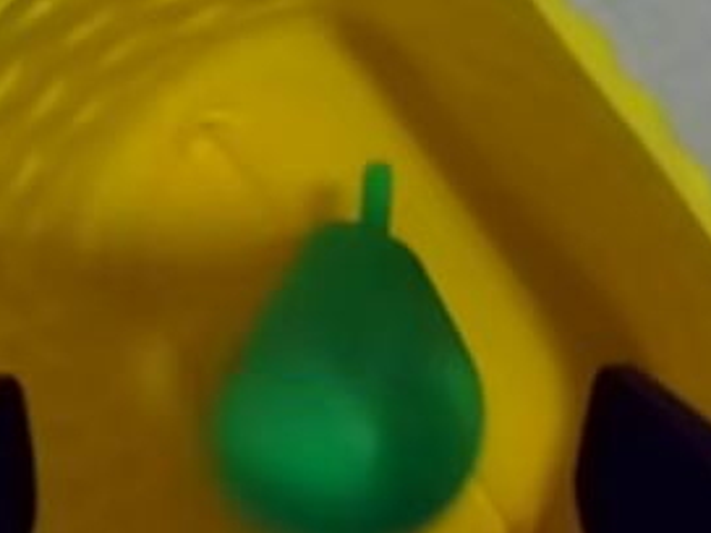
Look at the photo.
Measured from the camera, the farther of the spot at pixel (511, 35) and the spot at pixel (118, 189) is the spot at pixel (118, 189).
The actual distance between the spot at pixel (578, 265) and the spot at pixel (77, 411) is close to 6.3 in.
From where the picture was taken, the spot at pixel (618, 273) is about 10.5 in away.
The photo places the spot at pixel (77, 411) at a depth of 12.1 in.
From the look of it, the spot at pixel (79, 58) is 11.3 in from the camera.
